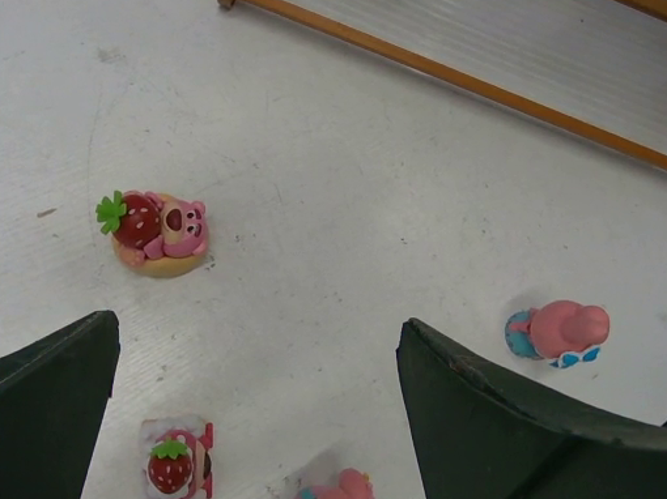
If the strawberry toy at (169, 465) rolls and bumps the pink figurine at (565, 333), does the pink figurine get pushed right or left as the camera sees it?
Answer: right
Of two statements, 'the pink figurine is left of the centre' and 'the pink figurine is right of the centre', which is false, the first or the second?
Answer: the first
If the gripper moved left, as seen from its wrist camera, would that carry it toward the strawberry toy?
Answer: yes
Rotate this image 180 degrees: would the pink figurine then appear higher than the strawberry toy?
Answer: no
